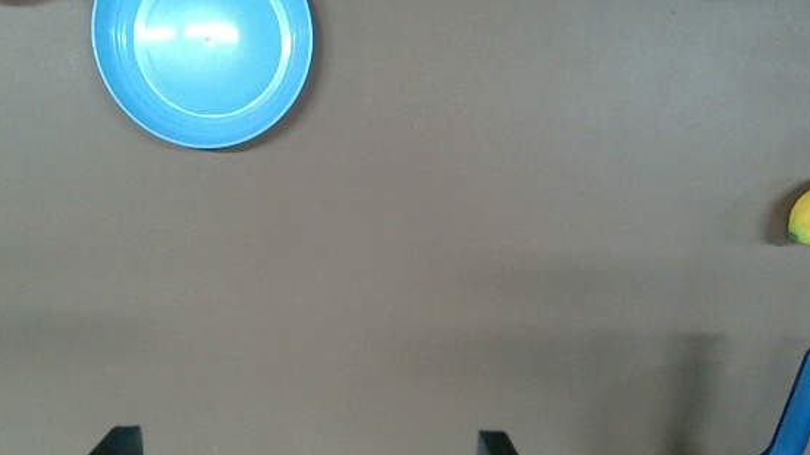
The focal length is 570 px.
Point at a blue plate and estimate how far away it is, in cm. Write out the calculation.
Pixel: (200, 13)
Edges: (93, 33), (311, 33)
Apparent span = 311 - 93 = 218 px
True span ~ 19.8 cm
Distance from the camera = focal length * true span / apparent span = 570 * 19.8 / 218 = 51.8 cm
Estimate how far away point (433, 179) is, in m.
0.560
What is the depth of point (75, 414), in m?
0.606
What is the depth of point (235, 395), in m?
0.603
